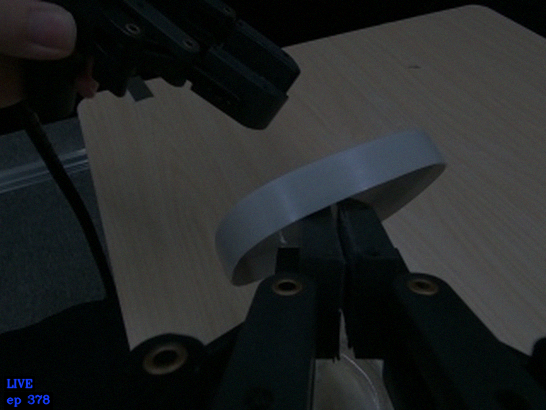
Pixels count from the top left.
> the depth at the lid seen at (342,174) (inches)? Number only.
3.6
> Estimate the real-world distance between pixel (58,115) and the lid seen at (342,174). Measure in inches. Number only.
7.9
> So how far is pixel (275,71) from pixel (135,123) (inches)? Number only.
9.5
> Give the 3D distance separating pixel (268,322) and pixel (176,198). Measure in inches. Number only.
10.8
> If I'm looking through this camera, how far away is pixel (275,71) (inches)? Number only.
7.5
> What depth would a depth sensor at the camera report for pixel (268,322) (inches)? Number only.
2.4
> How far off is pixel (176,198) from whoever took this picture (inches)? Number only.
12.7
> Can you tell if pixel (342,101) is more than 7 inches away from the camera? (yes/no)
yes
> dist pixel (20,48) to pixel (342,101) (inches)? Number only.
12.1
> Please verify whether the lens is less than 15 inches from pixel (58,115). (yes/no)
yes
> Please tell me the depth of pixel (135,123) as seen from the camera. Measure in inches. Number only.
15.3
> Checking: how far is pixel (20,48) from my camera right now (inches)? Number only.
6.1
